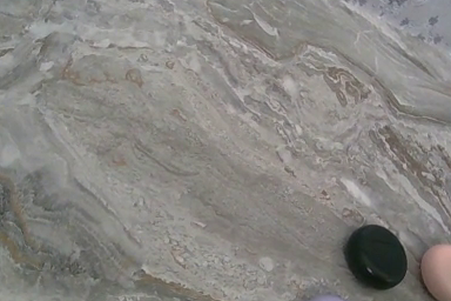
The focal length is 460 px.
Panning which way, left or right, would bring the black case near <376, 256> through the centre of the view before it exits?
Right
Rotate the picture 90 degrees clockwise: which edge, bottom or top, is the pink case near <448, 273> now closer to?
Bottom
